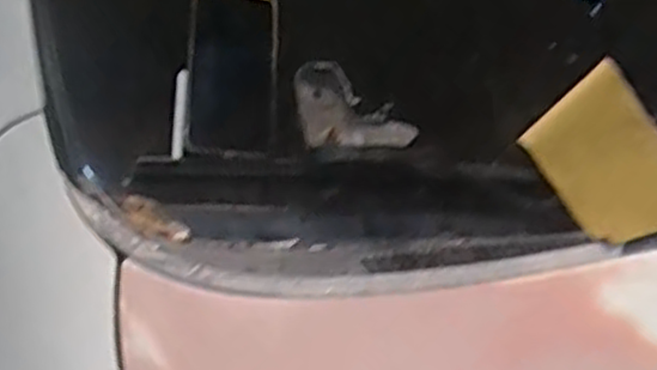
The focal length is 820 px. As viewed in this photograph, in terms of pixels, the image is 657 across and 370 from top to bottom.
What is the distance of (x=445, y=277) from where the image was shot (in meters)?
0.659

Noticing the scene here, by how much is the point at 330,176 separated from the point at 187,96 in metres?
0.144

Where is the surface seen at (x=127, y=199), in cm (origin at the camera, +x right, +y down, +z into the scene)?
(-16.5, 1.2, 66.2)

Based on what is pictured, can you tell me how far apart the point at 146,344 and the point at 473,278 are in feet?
0.862

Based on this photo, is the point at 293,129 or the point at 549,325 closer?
the point at 549,325

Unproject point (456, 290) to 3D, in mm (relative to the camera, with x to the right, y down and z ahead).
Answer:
(98, 81, 646)

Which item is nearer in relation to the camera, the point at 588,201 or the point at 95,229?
the point at 95,229

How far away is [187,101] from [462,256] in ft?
0.883

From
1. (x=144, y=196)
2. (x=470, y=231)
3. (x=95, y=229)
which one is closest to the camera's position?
(x=95, y=229)

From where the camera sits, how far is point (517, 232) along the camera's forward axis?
734 mm

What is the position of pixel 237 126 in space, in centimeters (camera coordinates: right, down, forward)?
(-7.9, -5.1, 71.0)

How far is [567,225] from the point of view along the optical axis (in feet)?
2.422

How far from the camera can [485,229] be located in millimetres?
740

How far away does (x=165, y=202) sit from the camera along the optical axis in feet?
2.221

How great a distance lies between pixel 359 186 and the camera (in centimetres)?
71.8

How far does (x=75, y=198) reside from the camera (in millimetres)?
625

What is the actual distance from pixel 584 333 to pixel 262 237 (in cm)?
25.8

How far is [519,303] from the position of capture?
645 mm

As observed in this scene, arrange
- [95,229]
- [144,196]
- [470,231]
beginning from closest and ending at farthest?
[95,229] → [144,196] → [470,231]

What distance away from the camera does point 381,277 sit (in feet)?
2.132

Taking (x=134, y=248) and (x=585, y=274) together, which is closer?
(x=134, y=248)

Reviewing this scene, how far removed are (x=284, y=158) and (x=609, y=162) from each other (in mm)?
306

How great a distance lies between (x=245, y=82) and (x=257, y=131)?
0.048 meters
